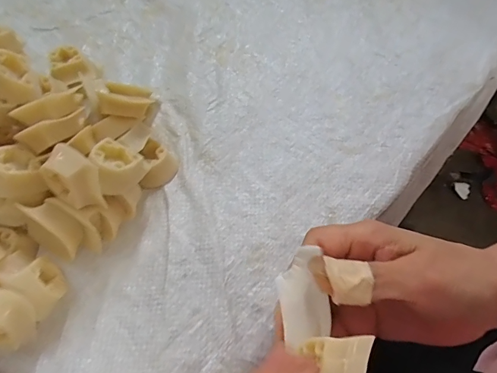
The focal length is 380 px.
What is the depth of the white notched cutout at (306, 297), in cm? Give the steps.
Edges: (299, 246), (313, 338)
Actual size ≈ 4.8 cm
Size in the image = √((313 - 299)² + (338 - 246)²) = 93 px
Depth = focal length · actual size / size in the image = 380 · 4.8 / 93 = 19.6 cm
